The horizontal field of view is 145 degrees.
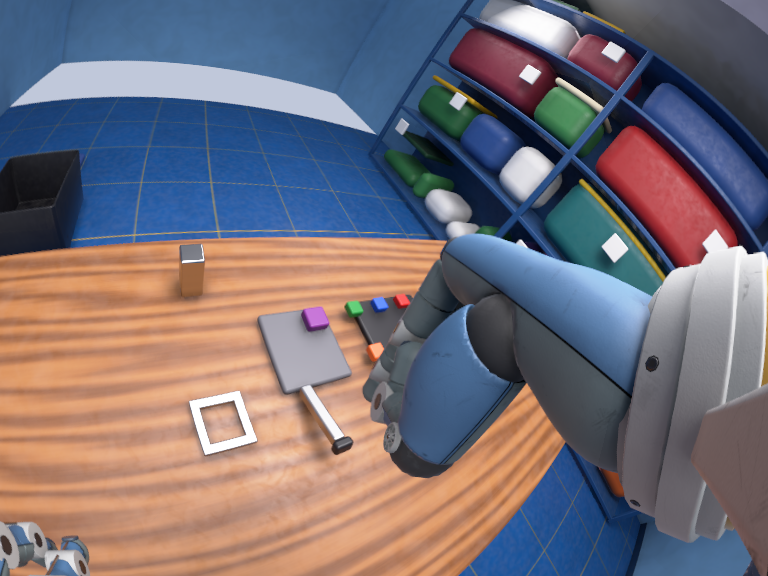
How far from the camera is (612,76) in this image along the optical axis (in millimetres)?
1453

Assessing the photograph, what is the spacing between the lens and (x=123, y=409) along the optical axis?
34.8cm

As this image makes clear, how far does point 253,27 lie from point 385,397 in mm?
5785

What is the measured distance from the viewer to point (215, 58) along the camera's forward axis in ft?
11.388

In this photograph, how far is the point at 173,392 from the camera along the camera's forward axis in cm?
42.1

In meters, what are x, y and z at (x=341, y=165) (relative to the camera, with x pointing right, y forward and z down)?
(-0.459, 3.071, -1.322)

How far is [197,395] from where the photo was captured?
1.456 feet

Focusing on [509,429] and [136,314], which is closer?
[136,314]

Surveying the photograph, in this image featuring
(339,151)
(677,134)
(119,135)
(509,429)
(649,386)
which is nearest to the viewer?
(649,386)

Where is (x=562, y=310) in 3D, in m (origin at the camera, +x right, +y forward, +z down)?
(0.055, 0.082, 0.007)

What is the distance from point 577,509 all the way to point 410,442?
267.0 centimetres

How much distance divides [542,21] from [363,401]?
3.230 meters

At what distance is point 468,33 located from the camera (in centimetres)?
230.9

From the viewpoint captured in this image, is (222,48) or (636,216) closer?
(636,216)

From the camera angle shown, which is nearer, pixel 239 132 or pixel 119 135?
pixel 119 135

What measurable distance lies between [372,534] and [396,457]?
46.6 centimetres

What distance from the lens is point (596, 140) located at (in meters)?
1.927

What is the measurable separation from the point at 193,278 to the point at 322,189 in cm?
223.0

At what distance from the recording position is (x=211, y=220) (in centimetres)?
170.5

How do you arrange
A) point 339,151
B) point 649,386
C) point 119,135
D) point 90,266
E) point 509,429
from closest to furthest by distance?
1. point 649,386
2. point 90,266
3. point 509,429
4. point 119,135
5. point 339,151

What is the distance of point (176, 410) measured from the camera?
0.405m

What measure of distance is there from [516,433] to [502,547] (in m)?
1.176

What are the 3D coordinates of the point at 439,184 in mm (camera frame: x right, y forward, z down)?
(607, 3150, -1132)
